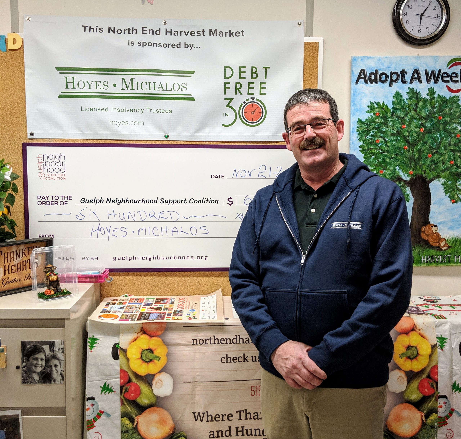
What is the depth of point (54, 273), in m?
1.56
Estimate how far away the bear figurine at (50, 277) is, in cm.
148.9
